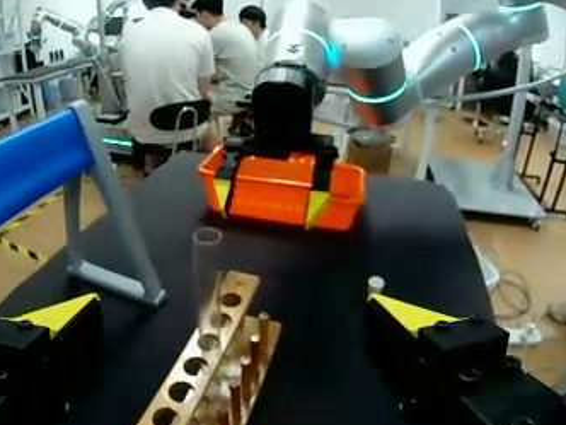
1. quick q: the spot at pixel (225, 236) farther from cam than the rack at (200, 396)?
Yes.
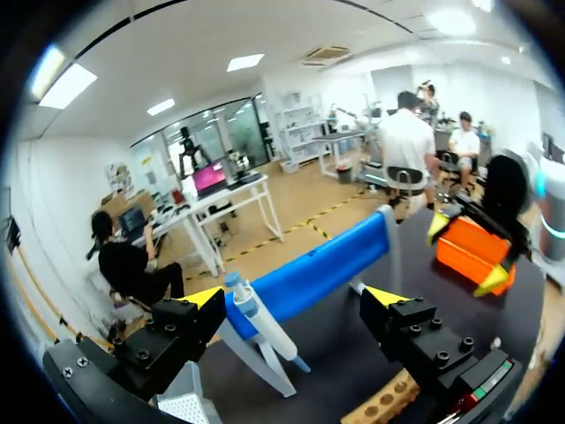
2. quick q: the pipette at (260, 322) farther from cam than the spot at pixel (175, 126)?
No.
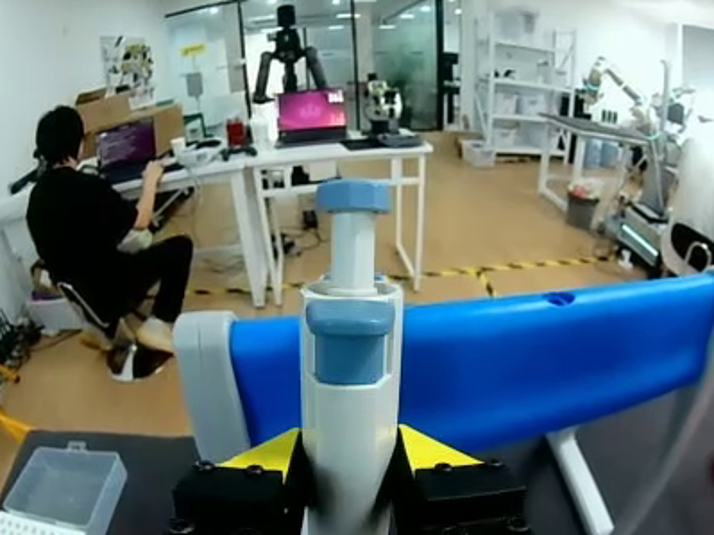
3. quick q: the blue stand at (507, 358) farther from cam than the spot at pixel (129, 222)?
No.
